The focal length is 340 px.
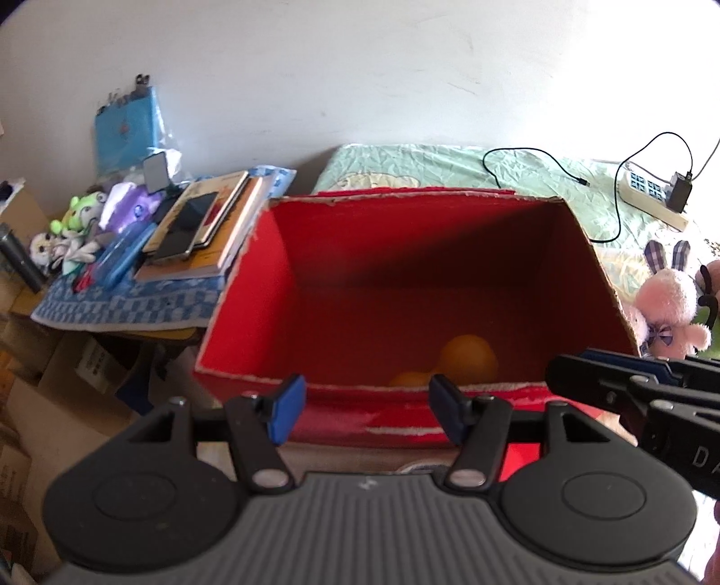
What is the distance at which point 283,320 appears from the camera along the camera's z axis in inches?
13.76

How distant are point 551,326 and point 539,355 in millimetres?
32

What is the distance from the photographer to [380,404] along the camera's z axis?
0.18m

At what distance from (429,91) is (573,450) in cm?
65.4

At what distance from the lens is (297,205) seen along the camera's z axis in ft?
1.00

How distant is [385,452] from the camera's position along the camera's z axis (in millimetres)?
268

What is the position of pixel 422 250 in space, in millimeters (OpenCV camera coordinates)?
(52, -50, 343)

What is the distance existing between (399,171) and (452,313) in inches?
12.71

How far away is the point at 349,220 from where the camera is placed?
1.042 feet

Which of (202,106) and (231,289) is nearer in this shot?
(231,289)

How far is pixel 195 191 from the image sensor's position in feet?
1.87

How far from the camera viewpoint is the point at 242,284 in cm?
25.5

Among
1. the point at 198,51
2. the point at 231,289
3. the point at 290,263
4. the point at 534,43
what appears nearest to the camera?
the point at 231,289

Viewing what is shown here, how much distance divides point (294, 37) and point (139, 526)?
70.8cm

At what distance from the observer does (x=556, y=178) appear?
52.9cm

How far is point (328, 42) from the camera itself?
0.49m

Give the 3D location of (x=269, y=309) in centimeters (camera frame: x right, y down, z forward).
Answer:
(-9.9, 1.0, 31.5)

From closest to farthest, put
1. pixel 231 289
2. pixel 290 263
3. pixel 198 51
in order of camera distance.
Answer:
pixel 231 289
pixel 290 263
pixel 198 51

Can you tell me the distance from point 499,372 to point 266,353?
22.3 cm

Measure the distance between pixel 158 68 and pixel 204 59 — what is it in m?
0.14

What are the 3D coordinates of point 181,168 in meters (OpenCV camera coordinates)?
(-0.463, -0.319, 0.676)

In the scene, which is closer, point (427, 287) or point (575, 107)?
point (427, 287)

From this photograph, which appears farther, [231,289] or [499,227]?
[499,227]
